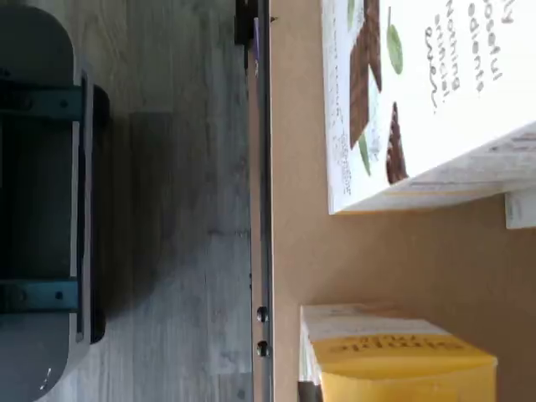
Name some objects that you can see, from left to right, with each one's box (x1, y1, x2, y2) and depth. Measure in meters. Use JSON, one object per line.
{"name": "gray plastic cart", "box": [0, 6, 109, 402], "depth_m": 0.624}
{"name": "white cardboard box", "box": [322, 0, 536, 214], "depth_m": 0.114}

